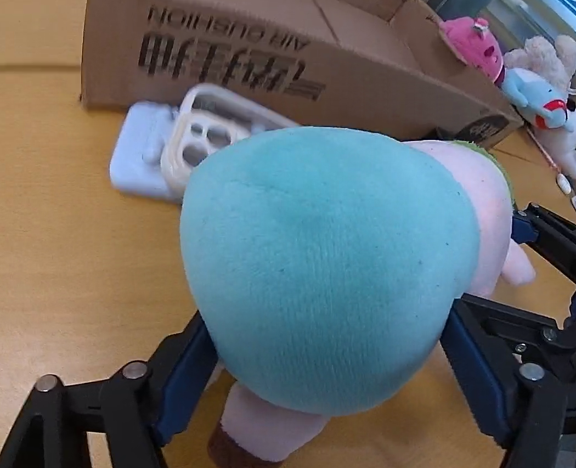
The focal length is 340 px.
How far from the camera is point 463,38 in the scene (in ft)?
1.645

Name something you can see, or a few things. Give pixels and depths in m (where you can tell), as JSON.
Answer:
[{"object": "pale blue pack", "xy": [134, 154], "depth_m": 0.178}, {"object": "open empty cardboard box", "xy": [276, 11], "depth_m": 0.348}, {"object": "wooden table", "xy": [1, 241]}, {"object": "plush toy", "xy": [331, 263], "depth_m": 0.079}]

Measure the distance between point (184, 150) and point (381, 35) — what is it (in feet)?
1.433

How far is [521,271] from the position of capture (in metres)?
0.165

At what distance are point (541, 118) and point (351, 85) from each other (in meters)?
0.552

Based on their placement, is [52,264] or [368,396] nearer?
[368,396]

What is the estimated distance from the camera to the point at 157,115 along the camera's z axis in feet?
0.635

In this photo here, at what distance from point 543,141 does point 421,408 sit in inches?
28.90

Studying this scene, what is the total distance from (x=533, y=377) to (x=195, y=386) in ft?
0.302

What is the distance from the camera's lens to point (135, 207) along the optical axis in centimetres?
17.8

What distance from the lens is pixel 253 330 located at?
3.42 inches

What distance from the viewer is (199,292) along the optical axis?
0.308 ft

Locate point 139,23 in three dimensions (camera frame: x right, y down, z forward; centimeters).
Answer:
(-8.5, -11.0, 14.4)

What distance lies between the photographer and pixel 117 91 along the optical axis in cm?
18.4

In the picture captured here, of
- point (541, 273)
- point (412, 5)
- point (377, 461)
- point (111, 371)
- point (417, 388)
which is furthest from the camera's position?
point (412, 5)

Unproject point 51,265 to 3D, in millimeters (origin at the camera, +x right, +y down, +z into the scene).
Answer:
(-123, 19, 143)

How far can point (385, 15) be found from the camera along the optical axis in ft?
1.636

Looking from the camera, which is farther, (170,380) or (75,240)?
(75,240)
